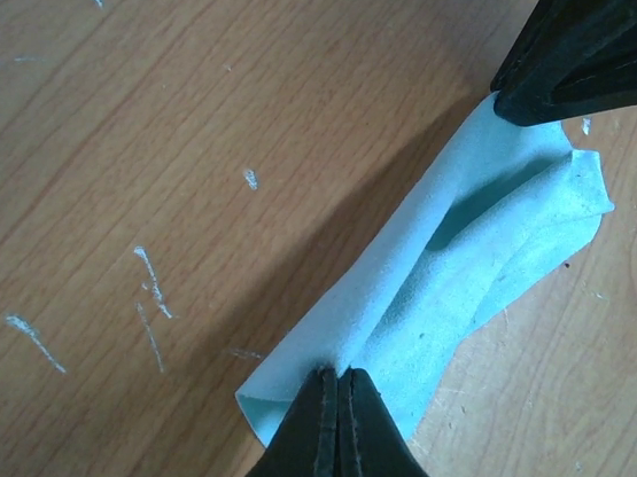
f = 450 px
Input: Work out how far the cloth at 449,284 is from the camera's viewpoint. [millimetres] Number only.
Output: 128
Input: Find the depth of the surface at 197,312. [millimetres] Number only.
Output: 119
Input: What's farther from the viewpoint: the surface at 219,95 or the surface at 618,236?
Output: surface at 618,236
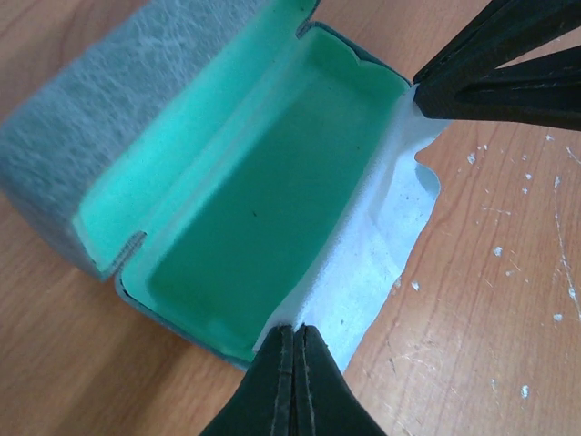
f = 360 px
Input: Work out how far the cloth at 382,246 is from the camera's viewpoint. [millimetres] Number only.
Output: 150
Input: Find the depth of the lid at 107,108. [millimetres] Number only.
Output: 58
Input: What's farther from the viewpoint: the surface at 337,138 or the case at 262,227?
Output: surface at 337,138
